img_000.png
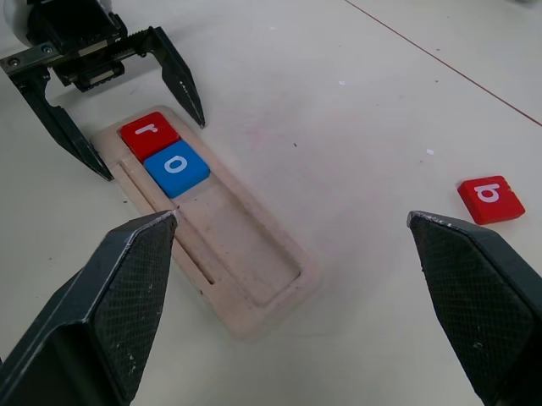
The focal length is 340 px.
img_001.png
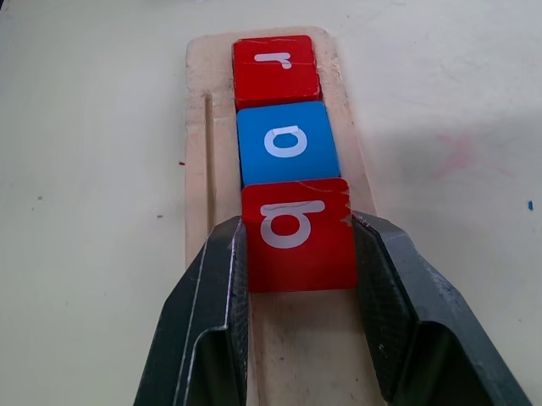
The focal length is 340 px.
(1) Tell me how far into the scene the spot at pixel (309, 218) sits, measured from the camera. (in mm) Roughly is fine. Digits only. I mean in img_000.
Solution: 212
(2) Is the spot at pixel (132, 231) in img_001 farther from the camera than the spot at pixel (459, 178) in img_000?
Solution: No.
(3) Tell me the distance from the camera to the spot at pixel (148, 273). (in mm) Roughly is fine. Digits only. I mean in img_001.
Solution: 103
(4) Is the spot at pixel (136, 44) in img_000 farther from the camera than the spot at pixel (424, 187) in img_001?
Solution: Yes.
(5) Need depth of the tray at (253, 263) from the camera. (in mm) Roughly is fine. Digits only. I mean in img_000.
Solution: 193
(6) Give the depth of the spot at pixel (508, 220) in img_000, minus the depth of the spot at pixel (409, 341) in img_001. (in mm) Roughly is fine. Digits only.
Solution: 153
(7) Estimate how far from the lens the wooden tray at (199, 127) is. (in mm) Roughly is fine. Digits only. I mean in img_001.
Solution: 120
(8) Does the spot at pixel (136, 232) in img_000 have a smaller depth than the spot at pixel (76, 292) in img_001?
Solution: Yes.
